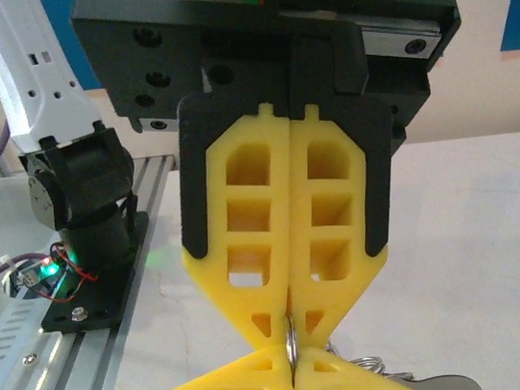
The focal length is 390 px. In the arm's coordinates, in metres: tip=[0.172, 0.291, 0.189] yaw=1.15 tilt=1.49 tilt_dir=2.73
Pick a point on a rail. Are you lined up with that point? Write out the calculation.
Rail: at (32, 386)
Spot straight below the gripper: (295, 365)
Offset right in the image ~ -0.212 m
Offset up in the image ~ 0.128 m (as if seen from straight overhead; perspective puts the point's pixel below the landing spot)
Image right, in the arm's axes = (cos(yaw), sin(yaw)) = (cos(1.15), sin(1.15)) = (0.408, 0.913)
Image up, in the arm's axes = (-sin(yaw), cos(yaw)) = (-0.913, 0.408)
Move = offset right * image right + offset up * image up = -0.212 * (0.408, 0.913) + 0.128 * (-0.913, 0.408) = (-0.203, -0.141) m
New position = tip + move = (0.172, 0.291) + (-0.203, -0.141) = (-0.031, 0.150) m
Length of the move = sqrt((-0.203)**2 + (-0.141)**2) = 0.247 m
Lined up (within 0.02 m)? 0.247 >= 0.02, so no
